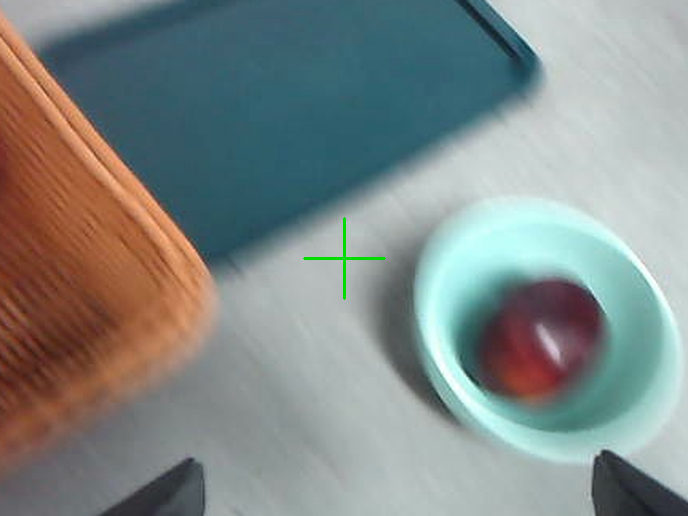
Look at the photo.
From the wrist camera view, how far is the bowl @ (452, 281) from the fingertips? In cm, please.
~23.6cm
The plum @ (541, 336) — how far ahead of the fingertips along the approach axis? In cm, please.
~18.7cm
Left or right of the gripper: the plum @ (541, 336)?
right
